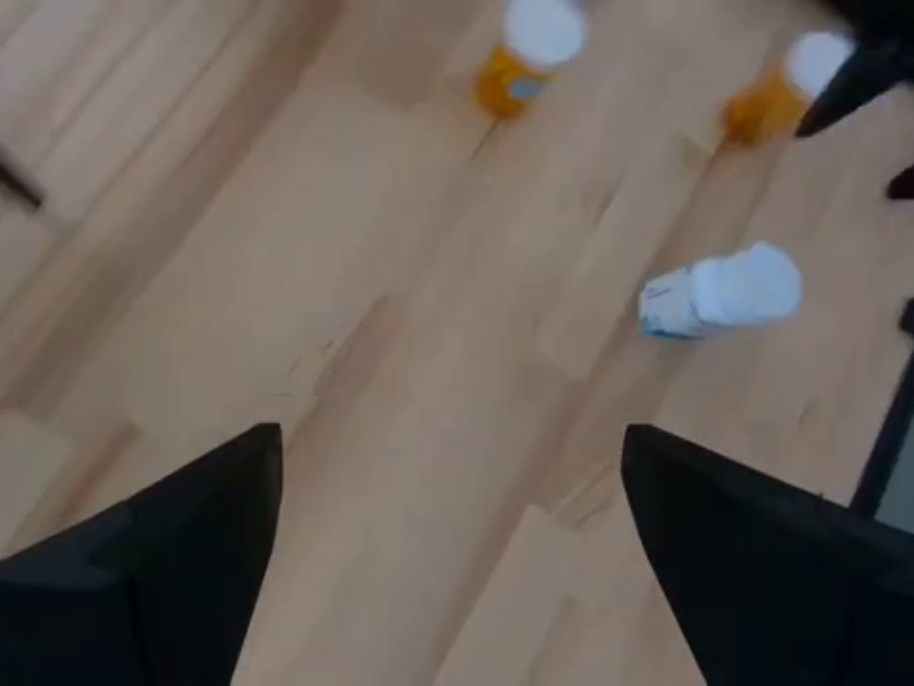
<question>Q: lateral offset of the white bottle at (734, 292) from the end effector's fingertips.
A. right: 16.0 cm
B. left: 16.0 cm</question>
<answer>A. right: 16.0 cm</answer>
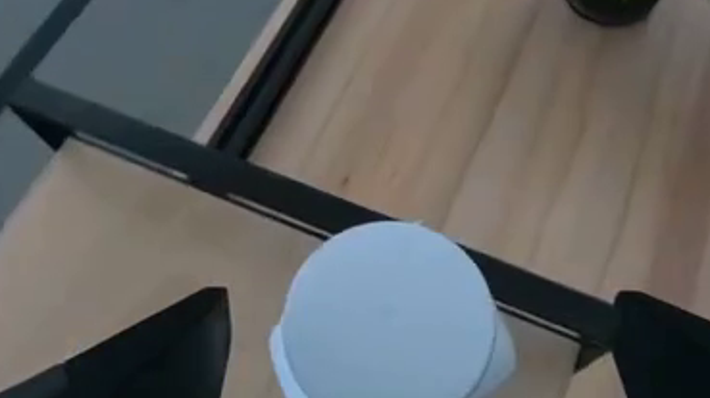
<question>Q: lateral offset of the white cap at (387, 323) from the end effector's fingertips.</question>
<answer>left: 0.8 cm</answer>
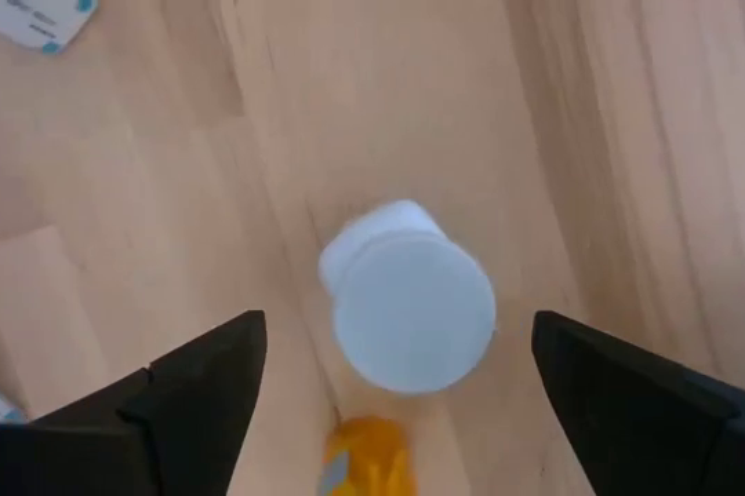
<question>Q: lateral offset of the translucent orange medicine bottle from the end effector's fingertips.</question>
<answer>left: 0.9 cm</answer>
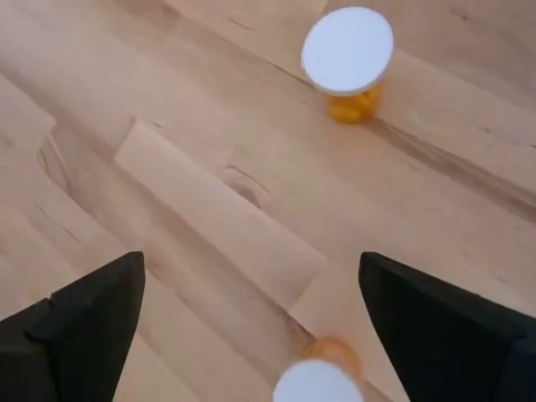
<question>Q: lateral offset of the white cap at (347, 54) from the end effector's fingertips.
A. right: 5.3 cm
B. left: 5.3 cm</question>
<answer>A. right: 5.3 cm</answer>
